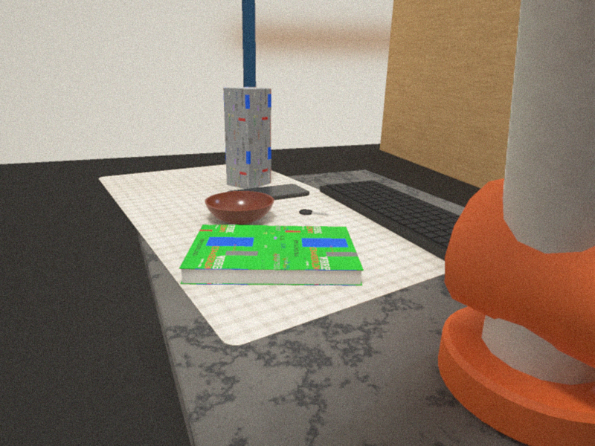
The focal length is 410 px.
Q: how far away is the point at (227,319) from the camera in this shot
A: 39.8 cm
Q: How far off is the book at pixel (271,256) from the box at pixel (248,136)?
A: 37.8 cm
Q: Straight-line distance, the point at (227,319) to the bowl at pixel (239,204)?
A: 33.0 cm
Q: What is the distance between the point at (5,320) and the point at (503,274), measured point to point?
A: 197.1 cm
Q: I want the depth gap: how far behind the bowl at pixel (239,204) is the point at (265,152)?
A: 14.9 cm
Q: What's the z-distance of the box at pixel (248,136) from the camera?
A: 79.7 cm
